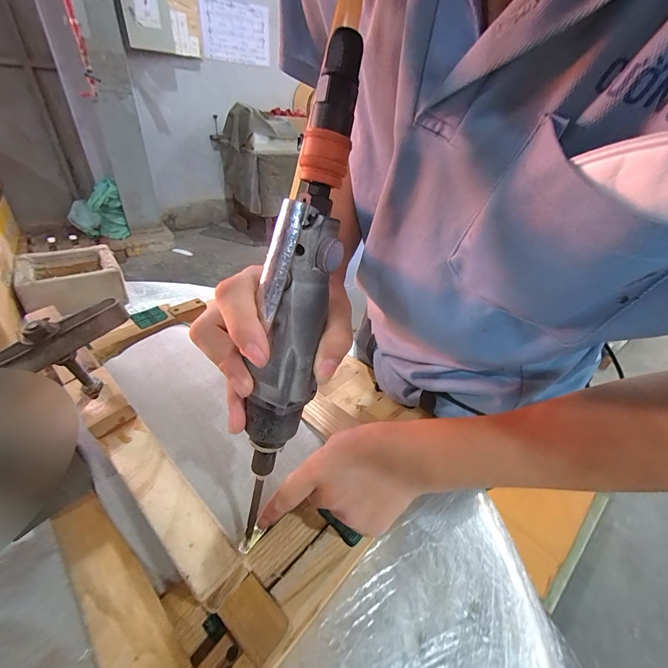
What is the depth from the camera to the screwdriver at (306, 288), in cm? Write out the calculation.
Edge pixels: (349, 26), (247, 551)
Actual span across the line of sight ≈ 35.0 cm
Span in pixels = √((349 − 247)² + (551 − 26)²) = 535 px
Focal length ≈ 330 px
Depth = focal length × actual span ÷ span in pixels = 330 × 35.0 ÷ 535 = 21.6 cm
